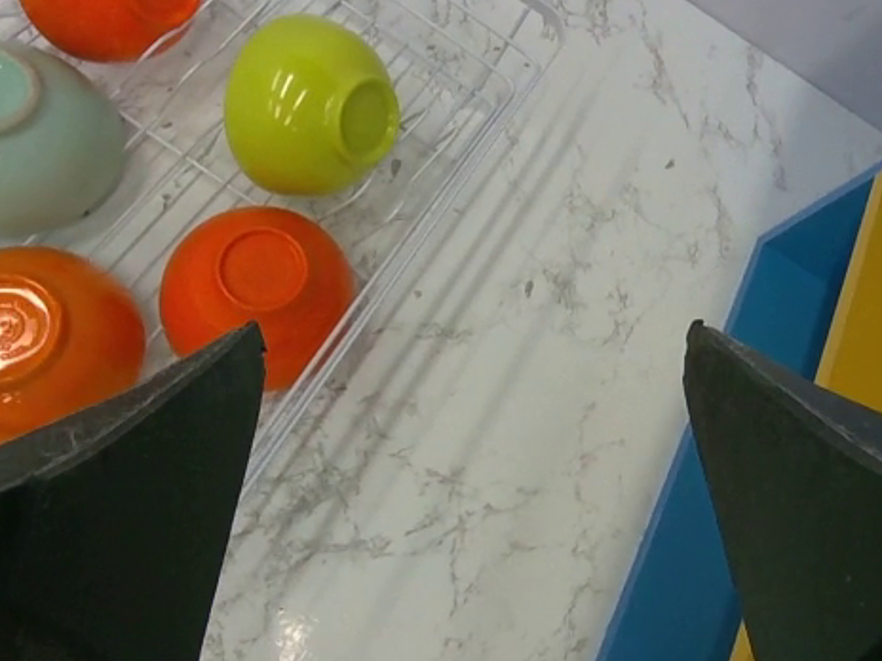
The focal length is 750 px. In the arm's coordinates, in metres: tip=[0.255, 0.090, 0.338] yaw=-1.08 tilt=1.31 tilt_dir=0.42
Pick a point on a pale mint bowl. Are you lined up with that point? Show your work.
Pale mint bowl: at (4, 147)
Going straight down, the gripper lands at: (318, 508)
Offset right in the picture ≈ -0.183 m
Offset up in the picture ≈ 0.165 m
Picture right, in the arm's axes = (cos(yaw), sin(yaw)) = (cos(-1.08), sin(-1.08)) = (0.471, -0.882)
Picture up, in the arm's axes = (-sin(yaw), cos(yaw)) = (0.882, 0.471)
Move = offset right × picture right + offset up × picture up = -0.183 × (0.471, -0.882) + 0.165 × (0.882, 0.471) = (0.059, 0.239) m
Target = tip + move = (0.255, 0.090) + (0.059, 0.239) = (0.314, 0.329) m
Length of the move = √(0.059² + 0.239²) = 0.246 m
Lined up (within 0.02 m)? 0.246 ≥ 0.02, so no
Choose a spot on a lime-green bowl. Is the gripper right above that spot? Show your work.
Lime-green bowl: at (308, 109)
Going straight down, the gripper lands at: (318, 508)
Offset right in the picture ≈ -0.033 m
Offset up in the picture ≈ 0.195 m
Picture right, in the arm's axes = (cos(yaw), sin(yaw)) = (cos(-1.08), sin(-1.08)) = (0.471, -0.882)
Picture up, in the arm's axes = (-sin(yaw), cos(yaw)) = (0.882, 0.471)
Move = offset right × picture right + offset up × picture up = -0.033 × (0.471, -0.882) + 0.195 × (0.882, 0.471) = (0.156, 0.121) m
Target = tip + move = (0.255, 0.090) + (0.156, 0.121) = (0.411, 0.211) m
Length of the move = √(0.156² + 0.121²) = 0.197 m
Lined up (within 0.02 m)? 0.197 ≥ 0.02, so no
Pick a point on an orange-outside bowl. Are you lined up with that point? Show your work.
Orange-outside bowl: at (263, 266)
Going straight down, the gripper lands at: (318, 508)
Offset right in the picture ≈ -0.047 m
Offset up in the picture ≈ 0.114 m
Picture right, in the arm's axes = (cos(yaw), sin(yaw)) = (cos(-1.08), sin(-1.08)) = (0.471, -0.882)
Picture up, in the arm's axes = (-sin(yaw), cos(yaw)) = (0.882, 0.471)
Move = offset right × picture right + offset up × picture up = -0.047 × (0.471, -0.882) + 0.114 × (0.882, 0.471) = (0.078, 0.095) m
Target = tip + move = (0.255, 0.090) + (0.078, 0.095) = (0.333, 0.185) m
Length of the move = √(0.078² + 0.095²) = 0.123 m
Lined up (within 0.02 m)? 0.123 ≥ 0.02, so no
